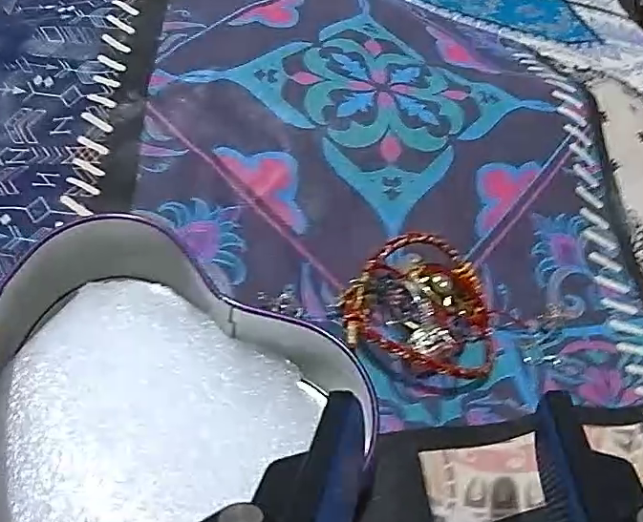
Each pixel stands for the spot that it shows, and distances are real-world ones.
The point at 31,400 lies at a distance from the point at 442,260 of about 14cm.
As for the point at 467,34 and the point at 91,106, the farther away is the point at 467,34.
Out of the point at 31,400 and the point at 442,260, closest to the camera is the point at 31,400.
Comparing how far the point at 216,26 and the point at 11,415 are from the camera, the nearer is the point at 11,415.
The camera is separated from the point at 641,172 by 23cm.
